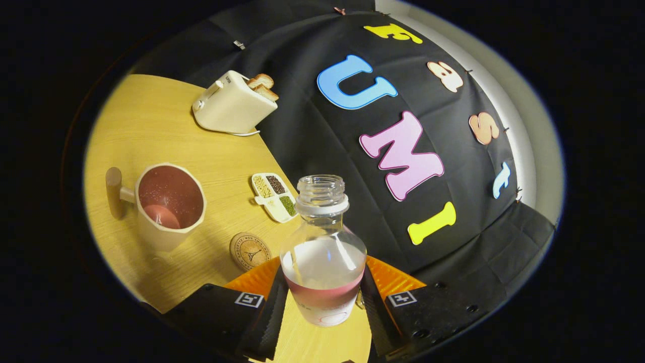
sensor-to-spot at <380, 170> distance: 63 centimeters
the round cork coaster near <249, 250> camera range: 24 centimeters
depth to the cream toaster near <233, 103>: 28 centimeters
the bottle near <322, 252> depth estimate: 9 centimeters
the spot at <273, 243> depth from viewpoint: 30 centimeters
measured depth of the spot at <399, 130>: 59 centimeters
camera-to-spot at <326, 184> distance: 9 centimeters
